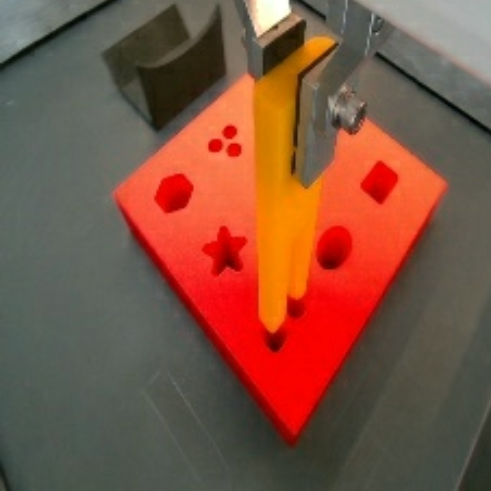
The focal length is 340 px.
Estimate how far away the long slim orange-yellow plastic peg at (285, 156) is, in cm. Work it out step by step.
Real span ≈ 14.2 cm
Edges: (270, 331), (295, 52)
Span in pixels = √((295 - 270)² + (331 - 52)²) = 280 px
Distance = focal length × real span / span in pixels = 340 × 14.2 / 280 = 17.2 cm
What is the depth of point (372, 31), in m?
0.096
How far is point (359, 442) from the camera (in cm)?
27.5
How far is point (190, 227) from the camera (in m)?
0.303
